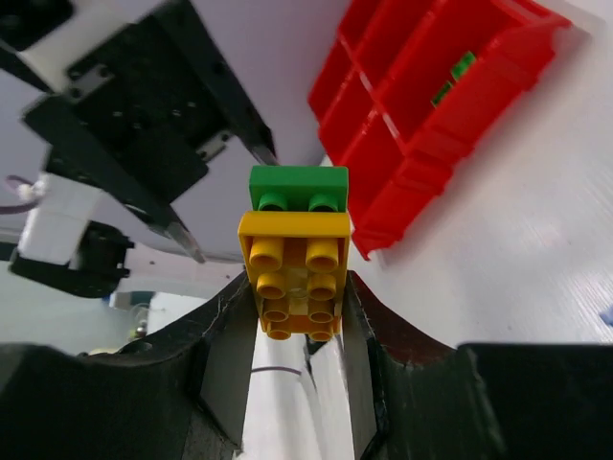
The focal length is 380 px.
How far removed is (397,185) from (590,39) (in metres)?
0.220

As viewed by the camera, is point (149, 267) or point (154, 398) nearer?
point (154, 398)

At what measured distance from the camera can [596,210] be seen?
12.09 inches

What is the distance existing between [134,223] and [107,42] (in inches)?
24.68

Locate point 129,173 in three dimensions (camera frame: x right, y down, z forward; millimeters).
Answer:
(-112, -33, 227)

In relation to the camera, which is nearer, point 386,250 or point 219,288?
point 386,250

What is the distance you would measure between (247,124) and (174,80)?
56 mm

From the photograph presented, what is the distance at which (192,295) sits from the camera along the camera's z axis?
617 mm

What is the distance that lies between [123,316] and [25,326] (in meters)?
0.565

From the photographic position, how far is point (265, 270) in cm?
11.3

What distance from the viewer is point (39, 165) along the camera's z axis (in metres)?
0.702

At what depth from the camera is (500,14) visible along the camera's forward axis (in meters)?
0.419

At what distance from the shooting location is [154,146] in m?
0.247

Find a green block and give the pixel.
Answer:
[299,188]

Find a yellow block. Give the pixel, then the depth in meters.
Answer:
(294, 273), 0.122 meters

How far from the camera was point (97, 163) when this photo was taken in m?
0.213

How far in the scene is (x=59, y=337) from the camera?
2410 mm

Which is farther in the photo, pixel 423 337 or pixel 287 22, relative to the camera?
pixel 287 22

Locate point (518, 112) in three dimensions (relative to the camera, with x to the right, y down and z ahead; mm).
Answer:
(214, -121, 390)
